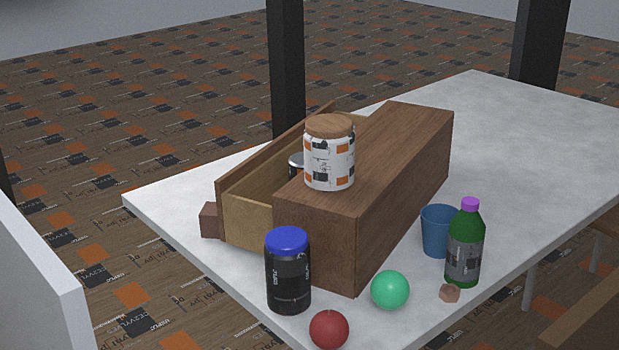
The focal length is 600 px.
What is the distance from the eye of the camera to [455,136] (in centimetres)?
164.2

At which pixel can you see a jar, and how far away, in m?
(329, 152), 1.004 m

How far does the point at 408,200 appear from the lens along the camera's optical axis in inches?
46.99

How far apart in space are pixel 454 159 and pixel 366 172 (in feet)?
1.602

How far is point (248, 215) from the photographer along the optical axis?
44.14 inches

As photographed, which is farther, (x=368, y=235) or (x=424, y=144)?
(x=424, y=144)

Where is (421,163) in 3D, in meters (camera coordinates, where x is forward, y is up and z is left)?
(1.218, 0.023, -0.226)

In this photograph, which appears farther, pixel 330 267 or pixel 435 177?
pixel 435 177

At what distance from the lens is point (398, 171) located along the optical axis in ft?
3.642

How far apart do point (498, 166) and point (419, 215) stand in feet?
1.045

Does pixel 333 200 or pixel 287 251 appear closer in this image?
pixel 287 251

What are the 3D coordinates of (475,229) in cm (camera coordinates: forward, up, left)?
(101.5, -9.2, -27.9)

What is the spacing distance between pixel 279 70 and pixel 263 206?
175.9cm

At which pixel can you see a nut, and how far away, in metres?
(449, 293), 1.030 metres

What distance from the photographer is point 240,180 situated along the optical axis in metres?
1.179

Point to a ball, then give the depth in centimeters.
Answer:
(390, 289), 98.4 centimeters

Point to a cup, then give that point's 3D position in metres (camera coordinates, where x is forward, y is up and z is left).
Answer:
(435, 231), at (1.111, -0.104, -0.232)

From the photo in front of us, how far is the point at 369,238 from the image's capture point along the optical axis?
1040 millimetres

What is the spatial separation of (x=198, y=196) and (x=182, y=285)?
3.141ft

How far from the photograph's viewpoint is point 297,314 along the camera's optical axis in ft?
3.311

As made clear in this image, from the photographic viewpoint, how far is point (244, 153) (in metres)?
1.574
